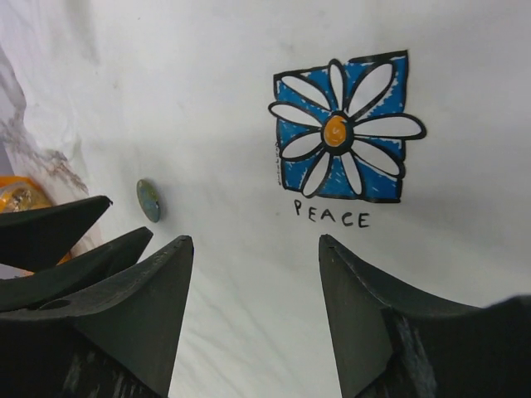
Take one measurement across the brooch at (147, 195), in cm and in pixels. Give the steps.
Real size ≈ 4.2 cm
Edge pixels: (144, 179), (153, 221)
Size in the image = √((153 - 144)² + (221 - 179)²) = 43 px
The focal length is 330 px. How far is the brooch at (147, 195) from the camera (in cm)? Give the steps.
Depth = focal length × real size / size in the image = 330 × 4.2 / 43 = 32.2 cm
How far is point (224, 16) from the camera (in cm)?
18.8
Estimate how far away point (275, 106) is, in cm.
18.6
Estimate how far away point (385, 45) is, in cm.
13.9
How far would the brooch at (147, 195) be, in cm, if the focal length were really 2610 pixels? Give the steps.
Depth = focal length × real size / size in the image = 2610 × 4.2 / 43 = 254.9 cm
